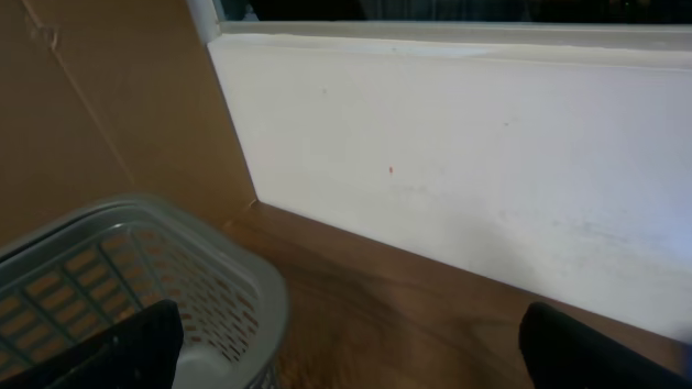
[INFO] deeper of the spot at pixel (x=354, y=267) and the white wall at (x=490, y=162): spot at pixel (x=354, y=267)
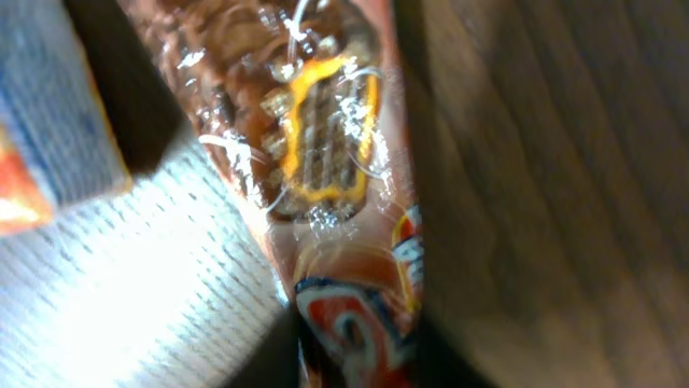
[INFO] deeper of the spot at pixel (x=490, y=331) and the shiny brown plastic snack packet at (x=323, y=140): spot at pixel (x=490, y=331)
